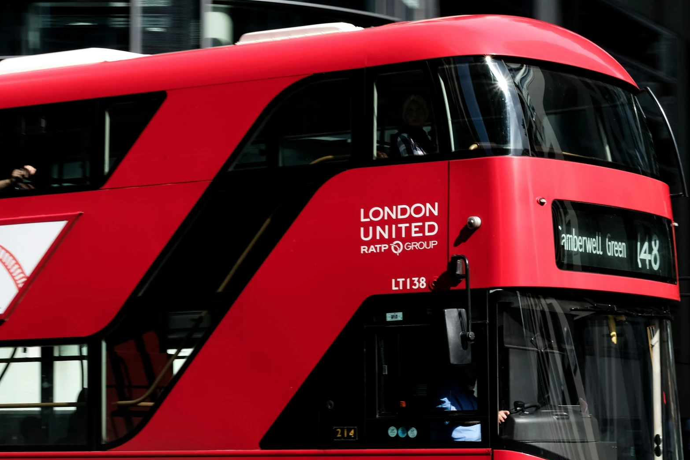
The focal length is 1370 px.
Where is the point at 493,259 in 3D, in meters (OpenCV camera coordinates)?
(0.93, 0.19, 8.58)

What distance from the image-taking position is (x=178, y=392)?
9.62 meters

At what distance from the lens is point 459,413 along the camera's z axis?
861 cm

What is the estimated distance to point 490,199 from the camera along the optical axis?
8.66 m

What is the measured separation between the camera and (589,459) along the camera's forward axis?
8704 millimetres

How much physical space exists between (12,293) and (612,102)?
4.66m

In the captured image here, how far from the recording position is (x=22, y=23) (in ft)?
56.5

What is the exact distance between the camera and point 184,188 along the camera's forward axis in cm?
983

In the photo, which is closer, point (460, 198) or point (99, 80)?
point (460, 198)

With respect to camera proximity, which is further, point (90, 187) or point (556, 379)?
point (90, 187)

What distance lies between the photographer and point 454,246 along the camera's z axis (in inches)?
344

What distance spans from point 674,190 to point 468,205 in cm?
1373

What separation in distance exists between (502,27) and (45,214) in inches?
146

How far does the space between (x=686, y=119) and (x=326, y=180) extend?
19.6 m

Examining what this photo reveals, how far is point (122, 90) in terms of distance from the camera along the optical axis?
10.2m

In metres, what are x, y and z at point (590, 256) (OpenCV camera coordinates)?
(1.60, 0.17, 8.95)

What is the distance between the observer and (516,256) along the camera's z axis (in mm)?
8580

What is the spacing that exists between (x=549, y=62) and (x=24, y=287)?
425 cm

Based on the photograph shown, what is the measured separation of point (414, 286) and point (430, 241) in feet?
1.02

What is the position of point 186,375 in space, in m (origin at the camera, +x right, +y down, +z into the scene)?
(-1.11, 1.02, 9.62)
